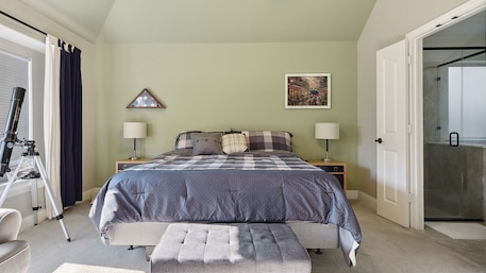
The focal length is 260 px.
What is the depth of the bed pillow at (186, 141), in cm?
384.6
